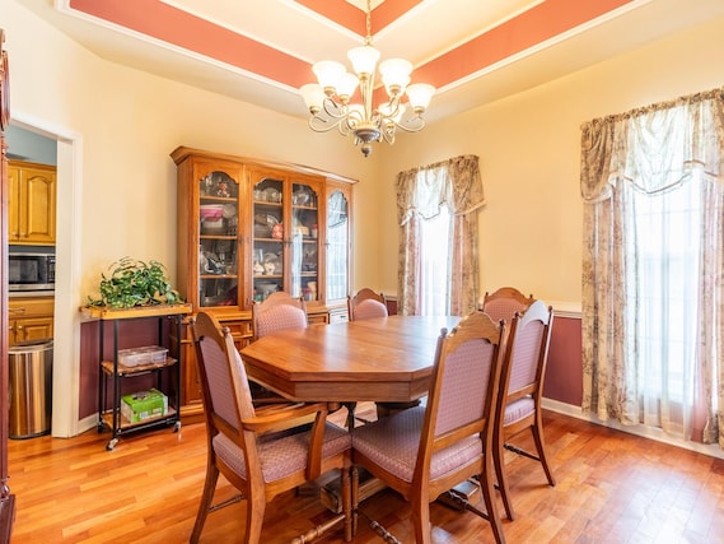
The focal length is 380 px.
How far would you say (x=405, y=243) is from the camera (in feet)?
13.9

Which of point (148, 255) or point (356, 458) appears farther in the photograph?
point (148, 255)

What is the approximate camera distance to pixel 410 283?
4168mm

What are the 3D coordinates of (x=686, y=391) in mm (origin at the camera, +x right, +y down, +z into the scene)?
(2090, 770, 2360)

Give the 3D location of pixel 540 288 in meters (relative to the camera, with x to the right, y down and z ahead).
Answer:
(1.51, 0.14, 3.15)

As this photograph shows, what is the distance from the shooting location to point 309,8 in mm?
2669

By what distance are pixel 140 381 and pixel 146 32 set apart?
8.14ft

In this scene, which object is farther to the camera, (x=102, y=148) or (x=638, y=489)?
(x=102, y=148)

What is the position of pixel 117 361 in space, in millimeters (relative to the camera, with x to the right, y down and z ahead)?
(-1625, 595, 2614)

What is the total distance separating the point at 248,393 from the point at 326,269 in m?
2.41

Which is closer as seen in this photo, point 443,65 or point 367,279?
point 443,65

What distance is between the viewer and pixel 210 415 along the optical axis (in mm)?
1605

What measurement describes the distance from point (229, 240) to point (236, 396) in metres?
2.09

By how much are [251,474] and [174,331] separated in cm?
197

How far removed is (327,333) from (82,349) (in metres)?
1.84

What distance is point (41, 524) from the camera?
5.98 ft

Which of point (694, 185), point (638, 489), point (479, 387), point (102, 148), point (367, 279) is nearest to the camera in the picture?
point (479, 387)

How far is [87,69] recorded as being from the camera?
2.75 meters

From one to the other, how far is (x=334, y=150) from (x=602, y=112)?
102 inches

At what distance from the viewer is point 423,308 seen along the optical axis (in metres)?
4.08

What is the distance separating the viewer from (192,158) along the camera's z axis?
296 centimetres

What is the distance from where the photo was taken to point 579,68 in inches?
112

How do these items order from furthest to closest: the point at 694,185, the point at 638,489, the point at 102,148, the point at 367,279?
the point at 367,279 → the point at 102,148 → the point at 694,185 → the point at 638,489
